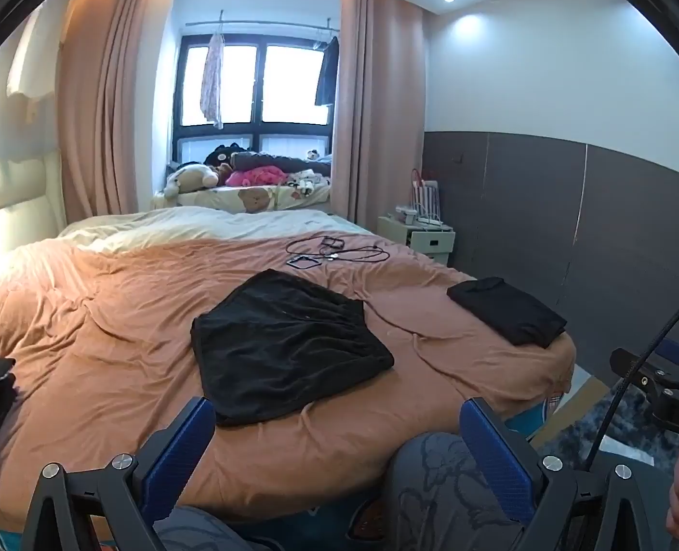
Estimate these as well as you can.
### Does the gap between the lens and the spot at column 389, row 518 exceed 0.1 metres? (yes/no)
yes

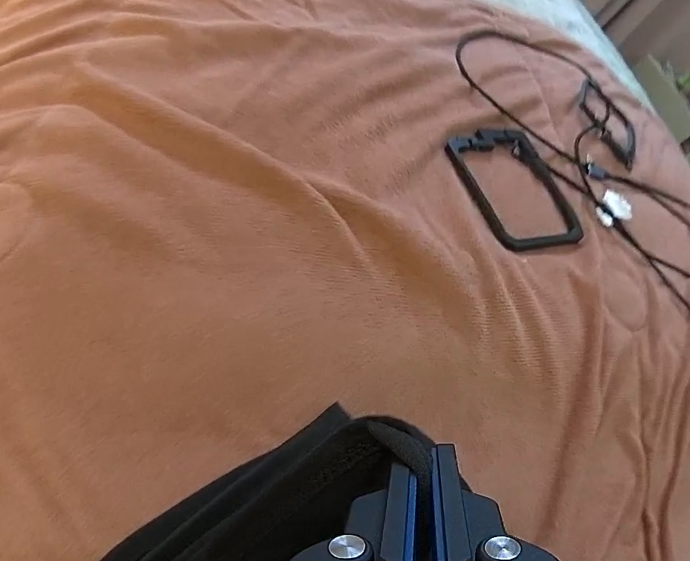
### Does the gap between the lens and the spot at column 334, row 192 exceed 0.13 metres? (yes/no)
yes

